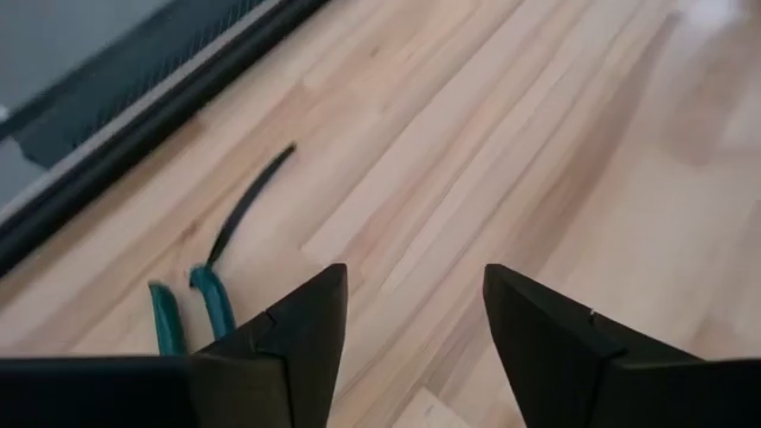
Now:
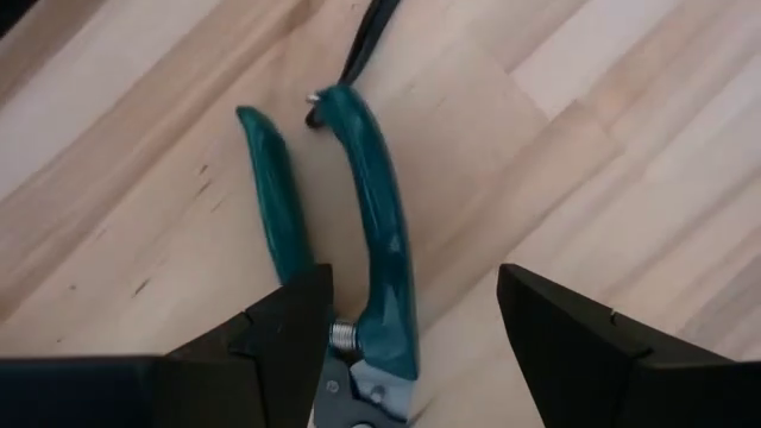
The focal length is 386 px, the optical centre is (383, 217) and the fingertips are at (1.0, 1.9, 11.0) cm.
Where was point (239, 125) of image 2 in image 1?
[149, 292]
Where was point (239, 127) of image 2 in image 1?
[149, 293]
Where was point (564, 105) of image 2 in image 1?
[331, 259]
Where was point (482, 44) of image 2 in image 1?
[284, 236]
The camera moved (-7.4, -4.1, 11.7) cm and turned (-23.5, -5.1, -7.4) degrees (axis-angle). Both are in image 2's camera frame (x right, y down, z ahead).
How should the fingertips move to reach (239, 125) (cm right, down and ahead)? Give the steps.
In image 1: (149, 292)
Lens distortion: too large to triangulate
Depth by eye ≈ 13.7 cm
Right of the camera = (x − centre x) × depth ÷ focal length = (239 − 383) × 13.7 ÷ 386 = -5.1 cm
Down from the camera = (y − centre y) × depth ÷ focal length = (125 − 217) × 13.7 ÷ 386 = -3.3 cm
Offset = (right, down, depth) − fingertips = (-5.1, -3.3, 13.7) − (1.0, 1.9, 11.0) = (-6.1, -5.2, 2.7) cm
Between the fingers? no
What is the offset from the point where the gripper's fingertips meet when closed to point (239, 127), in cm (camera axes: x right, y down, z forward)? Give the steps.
In image 1: (149, 293)
Lens distortion: too large to triangulate
Depth by eye ≈ 13.7 cm
Right of the camera = (x − centre x) × depth ÷ focal length = (239 − 383) × 13.7 ÷ 386 = -5.1 cm
Down from the camera = (y − centre y) × depth ÷ focal length = (127 − 217) × 13.7 ÷ 386 = -3.2 cm
Offset = (right, down, depth) − fingertips = (-5.1, -3.2, 13.7) − (1.0, 1.9, 11.0) = (-6.1, -5.1, 2.7) cm
Between the fingers? no
